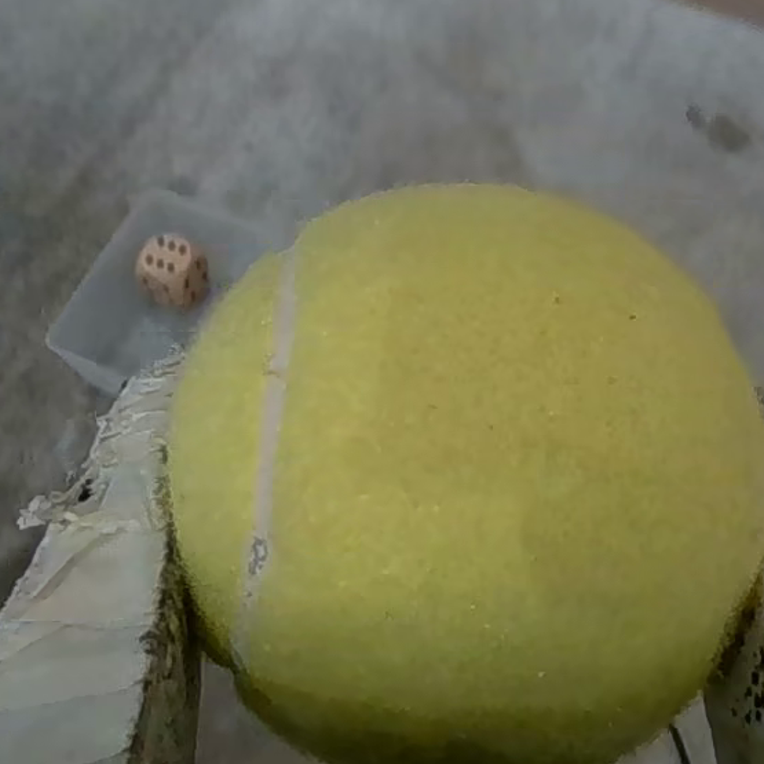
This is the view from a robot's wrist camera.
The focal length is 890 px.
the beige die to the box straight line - 0.098 m
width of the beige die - 0.063 m
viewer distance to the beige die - 0.780 m
